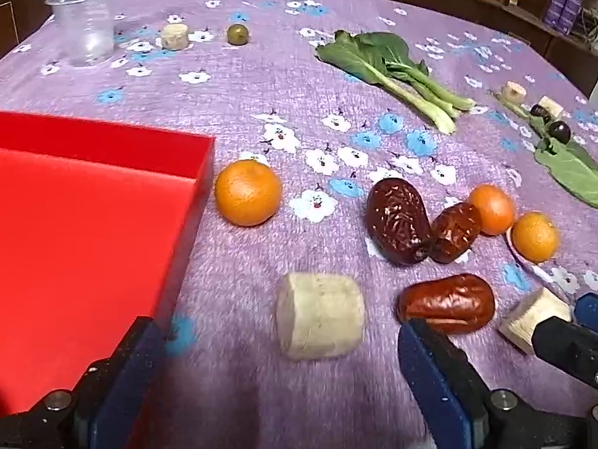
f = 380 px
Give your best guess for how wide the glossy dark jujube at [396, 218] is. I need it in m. 0.033 m or so.
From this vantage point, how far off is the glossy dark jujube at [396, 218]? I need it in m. Looks like 0.189 m.
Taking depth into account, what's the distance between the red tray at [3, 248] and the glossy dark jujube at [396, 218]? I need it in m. Roughly 0.212 m in a straight line.
